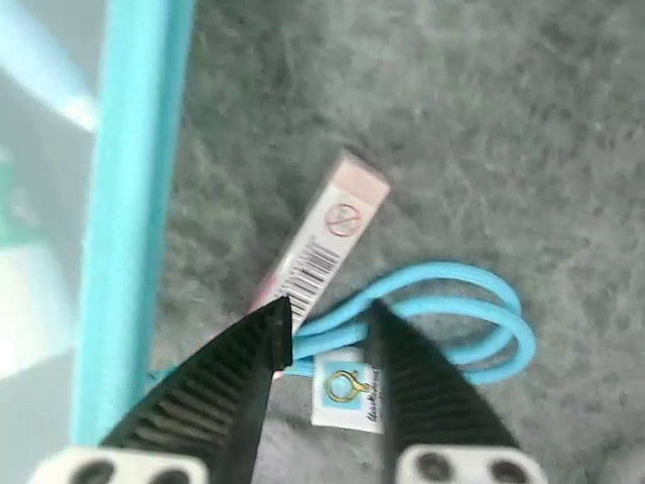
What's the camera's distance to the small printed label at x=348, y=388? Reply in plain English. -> The depth of the small printed label at x=348, y=388 is 6.5 in.
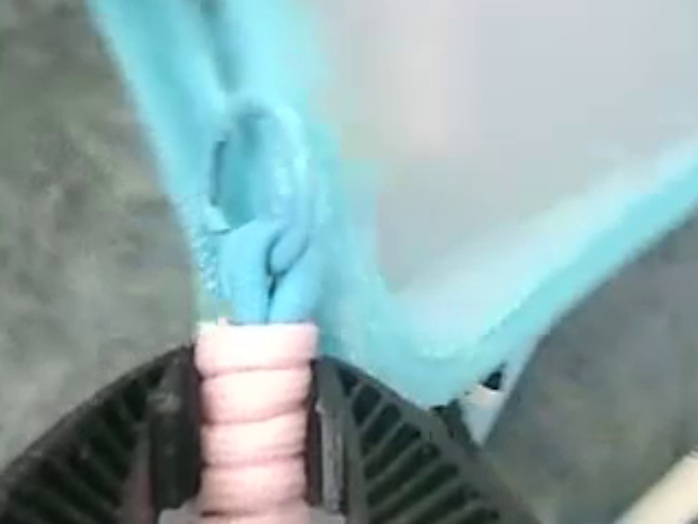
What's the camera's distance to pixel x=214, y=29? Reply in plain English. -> The depth of pixel x=214, y=29 is 6.1 in.
